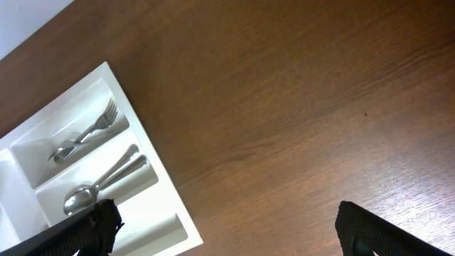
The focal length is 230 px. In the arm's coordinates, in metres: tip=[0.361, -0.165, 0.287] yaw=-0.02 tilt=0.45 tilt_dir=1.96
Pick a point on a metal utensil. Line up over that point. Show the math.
Metal utensil: at (82, 198)
Where the gripper would land: (259, 144)
Gap right in the image ≈ -0.331 m
Gap up in the image ≈ -0.108 m
Image right, in the arm's axes = (cos(yaw), sin(yaw)) = (cos(-0.02), sin(-0.02)) = (1.000, -0.020)
Image up, in the arm's axes = (-sin(yaw), cos(yaw)) = (0.020, 1.000)
Move = gap right × image right + gap up × image up = -0.331 × (1.000, -0.020) + (-0.108) × (0.020, 1.000) = (-0.333, -0.101) m
Goal = tip + move = (0.361, -0.165) + (-0.333, -0.101) = (0.028, -0.266) m
Length of the move = √((-0.333)² + (-0.101)²) = 0.348 m
Lined up before the move (within 0.02 m)? 0.348 ≥ 0.02, so no
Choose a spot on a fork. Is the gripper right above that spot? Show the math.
Fork: at (104, 121)
Where the gripper would land: (259, 144)
Gap right in the image ≈ -0.288 m
Gap up in the image ≈ 0.038 m
Image right, in the arm's axes = (cos(yaw), sin(yaw)) = (cos(-0.02), sin(-0.02)) = (1.000, -0.020)
Image up, in the arm's axes = (-sin(yaw), cos(yaw)) = (0.020, 1.000)
Move = gap right × image right + gap up × image up = -0.288 × (1.000, -0.020) + 0.038 × (0.020, 1.000) = (-0.287, 0.044) m
Goal = tip + move = (0.361, -0.165) + (-0.287, 0.044) = (0.074, -0.121) m
Length of the move = √((-0.287)² + 0.044²) = 0.290 m
Lined up (within 0.02 m)? 0.290 ≥ 0.02, so no
